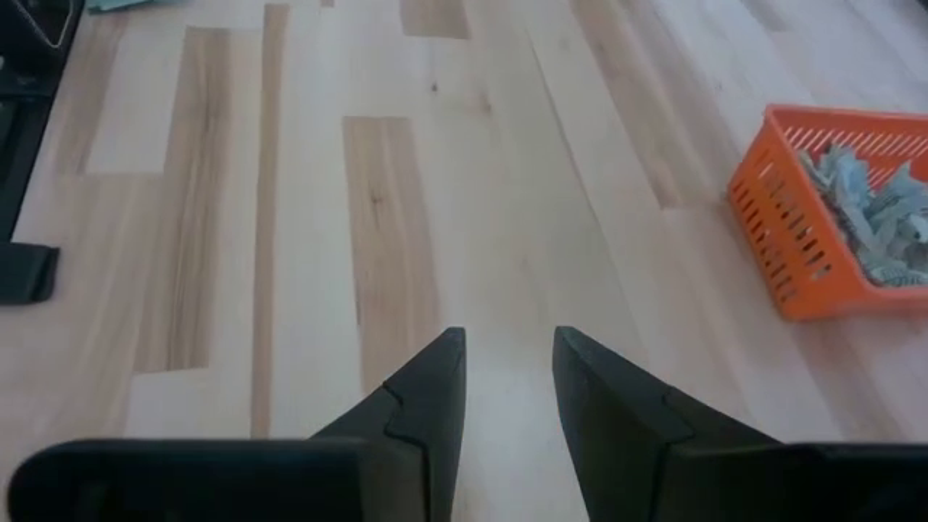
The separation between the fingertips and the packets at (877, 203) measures 24.8 centimetres.
